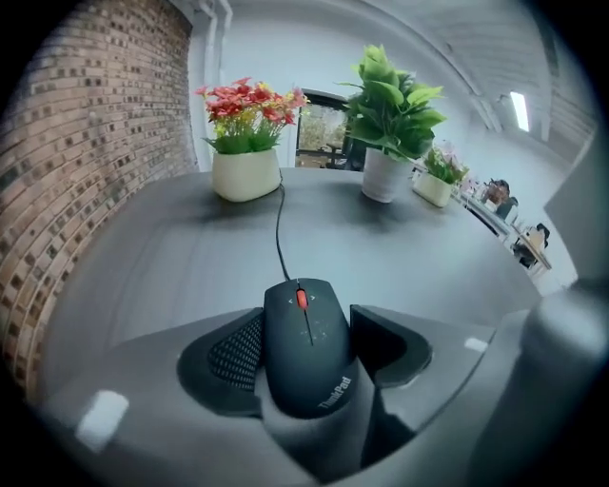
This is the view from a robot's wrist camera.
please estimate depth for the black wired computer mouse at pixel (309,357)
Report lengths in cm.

Around 6.3 cm.

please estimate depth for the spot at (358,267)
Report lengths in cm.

Around 16.6 cm.

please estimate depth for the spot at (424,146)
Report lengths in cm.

Around 20.4 cm.

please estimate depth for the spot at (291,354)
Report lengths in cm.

Around 6.5 cm.

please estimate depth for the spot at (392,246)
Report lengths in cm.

Around 20.0 cm.

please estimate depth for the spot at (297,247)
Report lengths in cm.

Around 18.0 cm.

